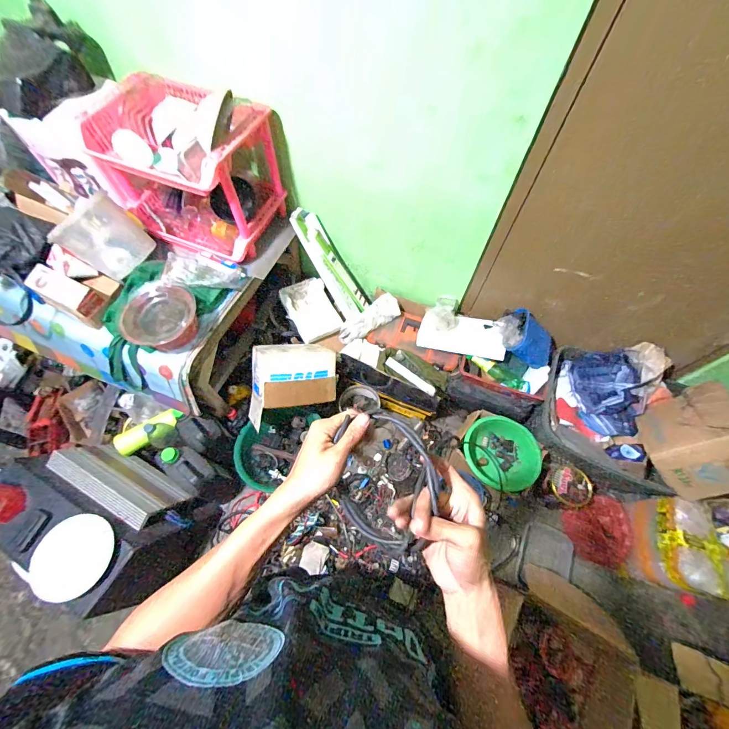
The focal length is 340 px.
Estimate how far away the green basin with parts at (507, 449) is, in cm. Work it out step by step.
Edges: (462, 451), (541, 451)
Actual size: about 31.5 cm
Size in the image = 541 - 462 = 79 px
Distance = focal length * actual size / size in the image = 340 * 31.5 / 79 = 135.6 cm
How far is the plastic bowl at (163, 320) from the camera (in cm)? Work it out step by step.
Edges: (119, 320), (198, 319)
Actual size: about 23.6 cm
Size in the image = sqrt((198 - 119)^2 + (320 - 319)^2) = 79 px
Distance = focal length * actual size / size in the image = 340 * 23.6 / 79 = 101.6 cm
